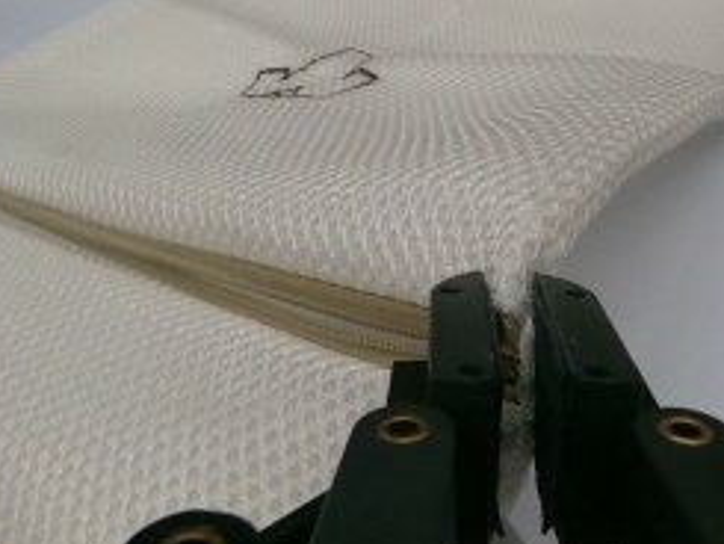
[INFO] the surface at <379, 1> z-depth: 33 cm.
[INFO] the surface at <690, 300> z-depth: 18 cm.
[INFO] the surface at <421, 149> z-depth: 18 cm.
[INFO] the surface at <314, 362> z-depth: 14 cm.
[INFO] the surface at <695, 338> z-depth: 17 cm.
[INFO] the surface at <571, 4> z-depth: 30 cm.
